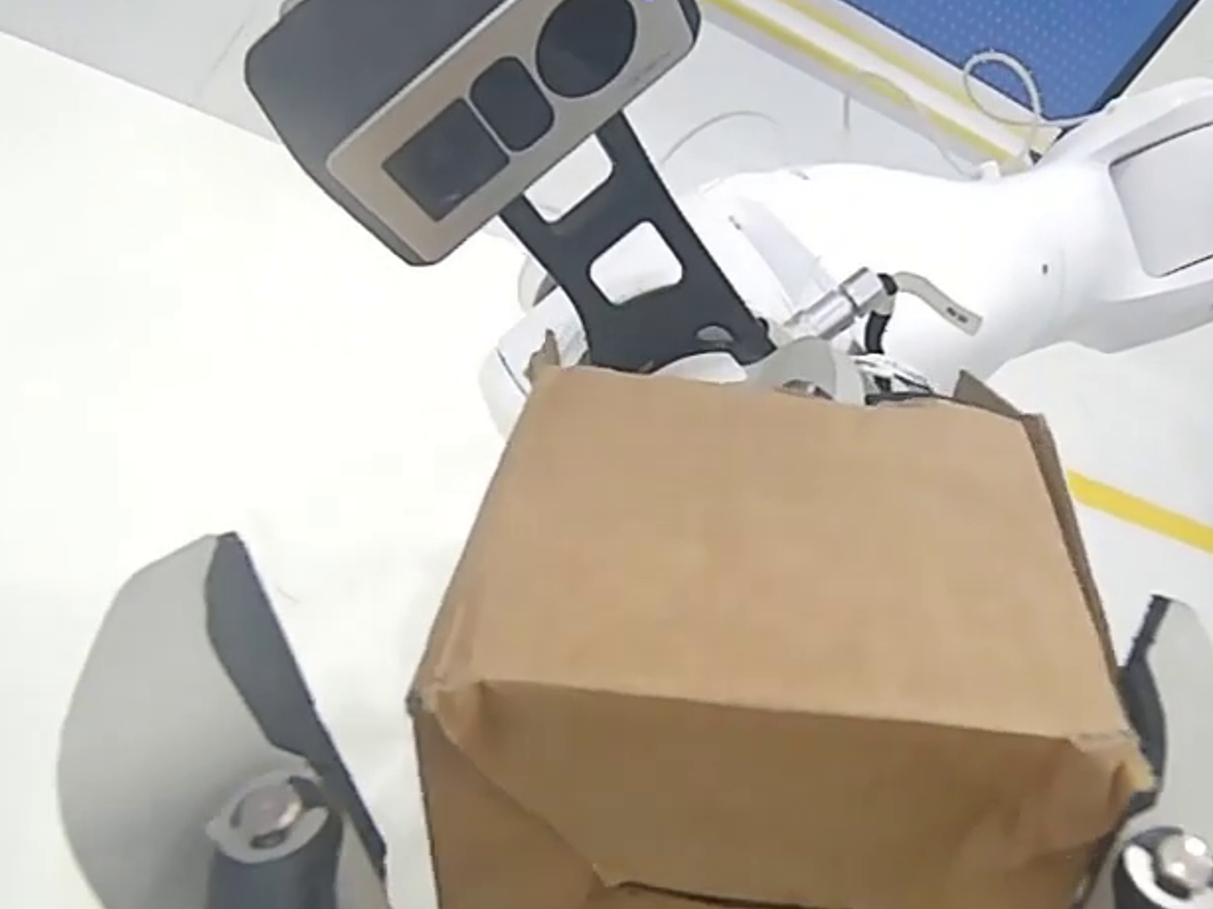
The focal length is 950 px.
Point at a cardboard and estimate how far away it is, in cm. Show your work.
Pixel: (777, 747)
Opposite edges: (416, 728), (1142, 765)
Size in the image = sqrt((1142 - 416)**2 + (765 - 728)**2) = 727 px
True size ~ 7.4 cm
Depth = focal length * true size / size in the image = 950 * 7.4 / 727 = 9.7 cm
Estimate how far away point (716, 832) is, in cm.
10.4
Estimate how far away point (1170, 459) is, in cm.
247.0
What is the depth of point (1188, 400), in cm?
271.7
